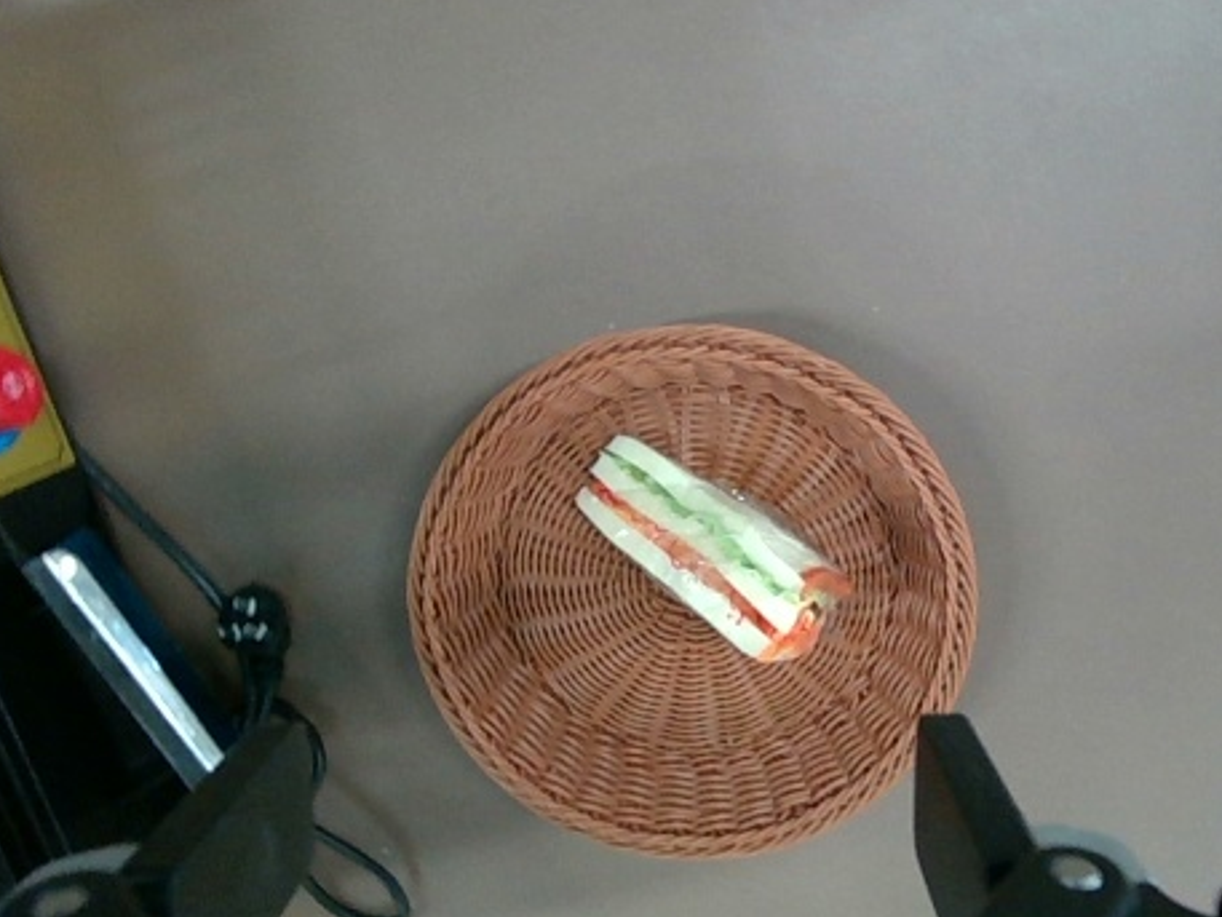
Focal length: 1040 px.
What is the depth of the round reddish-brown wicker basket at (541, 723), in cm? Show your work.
Physical size: about 28.6 cm
Edges: (538, 808), (846, 370)
Size in pixels = sqrt((846 - 538)^2 + (808 - 370)^2) = 535 px
Distance = focal length * physical size / size in pixels = 1040 * 28.6 / 535 = 55.6 cm
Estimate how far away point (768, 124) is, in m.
0.537
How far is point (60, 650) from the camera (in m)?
0.510
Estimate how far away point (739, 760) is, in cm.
58.8
